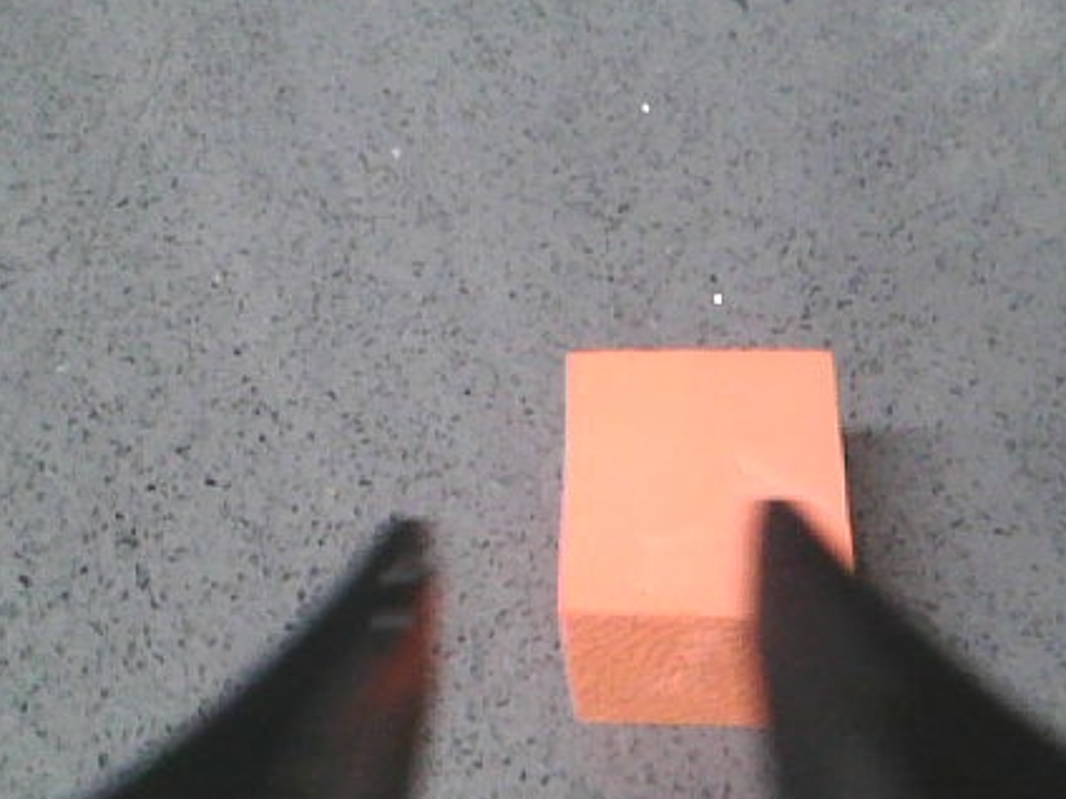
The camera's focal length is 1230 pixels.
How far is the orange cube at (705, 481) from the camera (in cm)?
27.4
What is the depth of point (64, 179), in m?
0.412
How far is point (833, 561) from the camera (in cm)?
10.8
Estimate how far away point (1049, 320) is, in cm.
35.4
